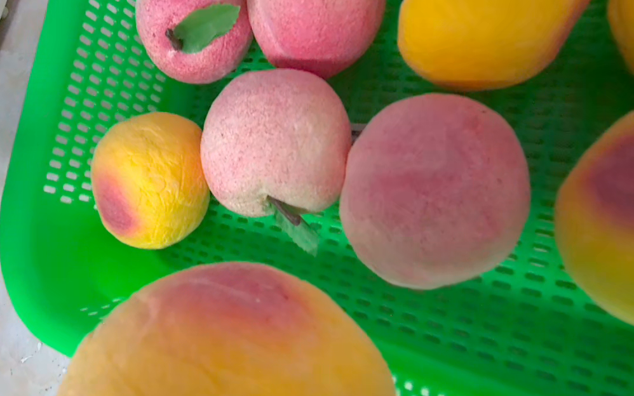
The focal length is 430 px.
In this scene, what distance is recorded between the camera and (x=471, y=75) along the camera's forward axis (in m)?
0.21

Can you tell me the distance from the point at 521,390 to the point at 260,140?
16.5 cm

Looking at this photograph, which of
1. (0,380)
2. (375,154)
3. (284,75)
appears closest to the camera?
(375,154)

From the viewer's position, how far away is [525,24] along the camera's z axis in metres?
0.19

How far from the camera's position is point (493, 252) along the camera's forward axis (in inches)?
7.18

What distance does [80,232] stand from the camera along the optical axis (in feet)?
0.81

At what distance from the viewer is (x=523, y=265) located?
23.4cm

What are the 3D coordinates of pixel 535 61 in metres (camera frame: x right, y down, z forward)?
(0.084, -0.051, 0.201)

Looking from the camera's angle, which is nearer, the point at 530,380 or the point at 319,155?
the point at 319,155

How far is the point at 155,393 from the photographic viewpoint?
0.07 metres

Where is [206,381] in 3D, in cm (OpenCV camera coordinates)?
(-1.9, 2.9, 7.0)

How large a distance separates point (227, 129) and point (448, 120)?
9.5 cm

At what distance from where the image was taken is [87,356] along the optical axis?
0.07 meters

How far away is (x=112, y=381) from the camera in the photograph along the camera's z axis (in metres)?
0.07

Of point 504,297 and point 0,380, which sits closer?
point 504,297

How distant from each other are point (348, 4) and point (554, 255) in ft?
0.48

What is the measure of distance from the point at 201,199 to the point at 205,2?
10.2 centimetres

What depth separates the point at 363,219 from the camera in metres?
0.19

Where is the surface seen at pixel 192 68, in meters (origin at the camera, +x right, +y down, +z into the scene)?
(-0.078, -0.075, 0.256)

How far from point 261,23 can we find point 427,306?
0.531 ft

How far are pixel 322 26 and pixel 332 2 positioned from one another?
0.01 meters

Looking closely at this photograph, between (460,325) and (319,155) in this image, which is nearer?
(319,155)

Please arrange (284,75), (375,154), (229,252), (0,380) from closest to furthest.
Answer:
(375,154) < (284,75) < (229,252) < (0,380)
